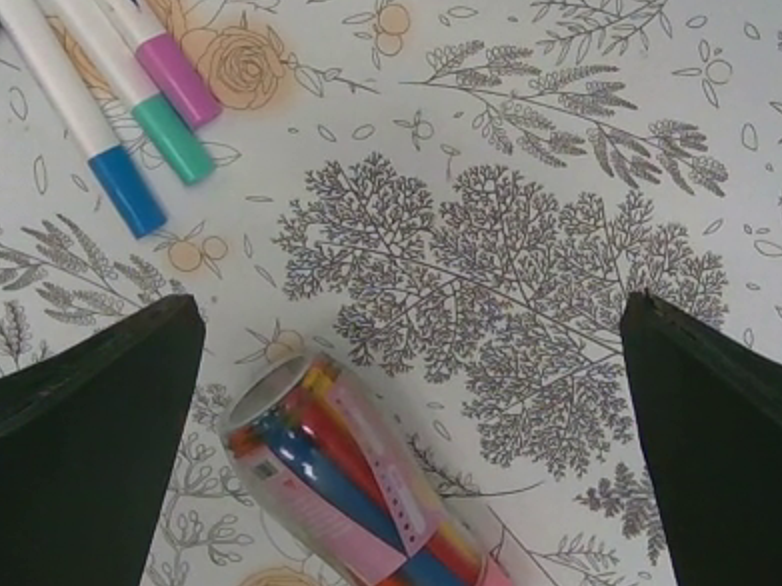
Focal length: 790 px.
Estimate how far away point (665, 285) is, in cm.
26.7
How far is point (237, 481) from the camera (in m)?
0.28
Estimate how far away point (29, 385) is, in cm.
9.7
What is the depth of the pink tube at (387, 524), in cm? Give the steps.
True span: about 3.8 cm
Edges: (336, 563), (433, 490)
Apparent span = sqrt((433 - 336)^2 + (563 - 490)^2) = 121 px
Depth = focal length * true span / apparent span = 790 * 3.8 / 121 = 24.8 cm
